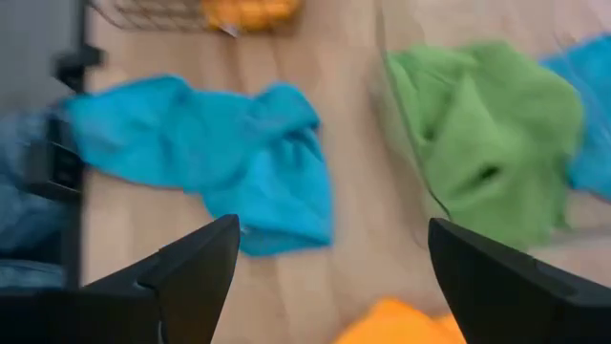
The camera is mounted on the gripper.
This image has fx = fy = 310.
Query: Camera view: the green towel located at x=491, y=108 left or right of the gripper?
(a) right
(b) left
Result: (a) right
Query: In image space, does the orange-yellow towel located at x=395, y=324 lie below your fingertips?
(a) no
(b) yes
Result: (b) yes
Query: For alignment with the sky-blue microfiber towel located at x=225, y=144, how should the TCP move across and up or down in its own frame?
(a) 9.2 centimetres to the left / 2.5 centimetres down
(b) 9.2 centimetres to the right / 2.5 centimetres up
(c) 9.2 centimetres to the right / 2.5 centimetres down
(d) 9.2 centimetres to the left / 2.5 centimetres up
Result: (a) 9.2 centimetres to the left / 2.5 centimetres down
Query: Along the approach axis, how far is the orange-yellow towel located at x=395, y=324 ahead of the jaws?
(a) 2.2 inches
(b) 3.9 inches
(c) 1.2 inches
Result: (b) 3.9 inches
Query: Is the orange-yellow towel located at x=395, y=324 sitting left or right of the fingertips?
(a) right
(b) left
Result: (a) right
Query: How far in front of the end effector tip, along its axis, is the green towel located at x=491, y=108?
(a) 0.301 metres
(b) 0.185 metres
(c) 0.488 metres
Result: (b) 0.185 metres
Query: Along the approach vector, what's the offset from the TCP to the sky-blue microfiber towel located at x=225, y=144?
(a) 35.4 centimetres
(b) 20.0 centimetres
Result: (b) 20.0 centimetres
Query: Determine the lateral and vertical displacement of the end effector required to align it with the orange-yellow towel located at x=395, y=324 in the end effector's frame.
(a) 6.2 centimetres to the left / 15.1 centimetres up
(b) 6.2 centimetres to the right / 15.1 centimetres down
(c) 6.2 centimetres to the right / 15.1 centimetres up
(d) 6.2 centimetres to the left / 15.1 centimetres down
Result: (b) 6.2 centimetres to the right / 15.1 centimetres down
